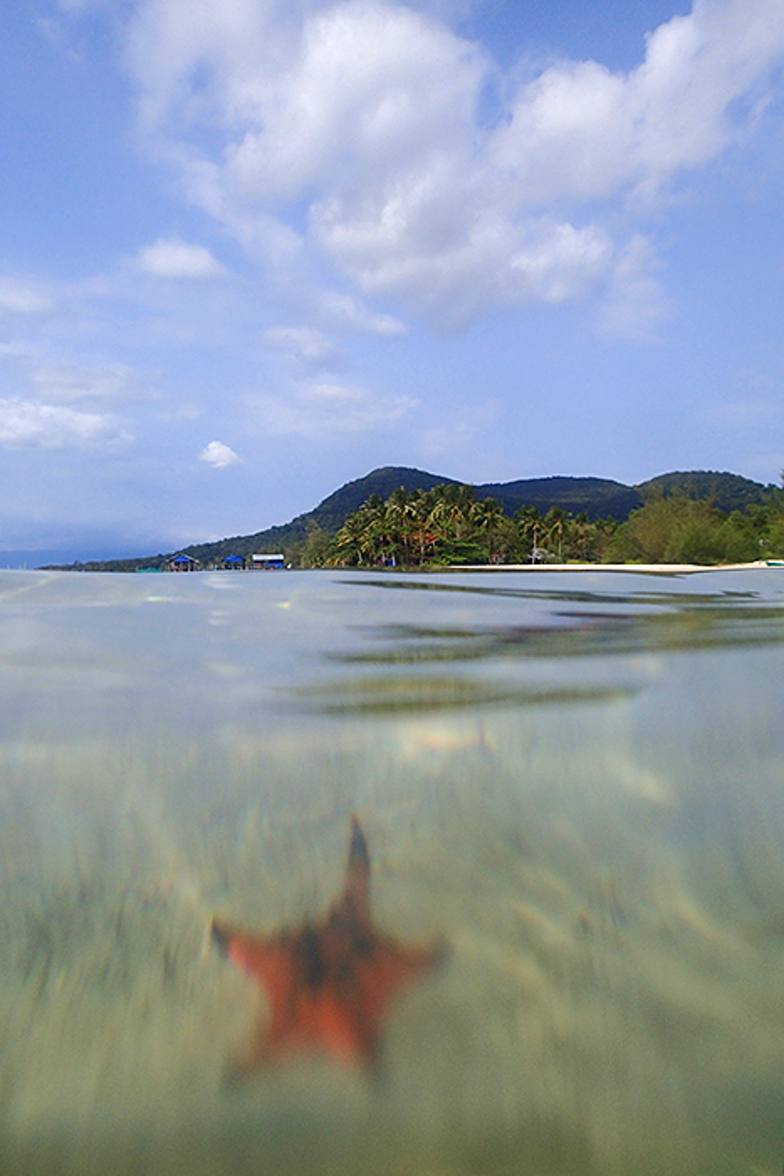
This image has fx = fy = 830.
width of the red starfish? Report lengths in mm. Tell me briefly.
I'd say 230 millimetres.
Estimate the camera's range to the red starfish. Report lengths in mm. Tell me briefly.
Close to 750 millimetres.
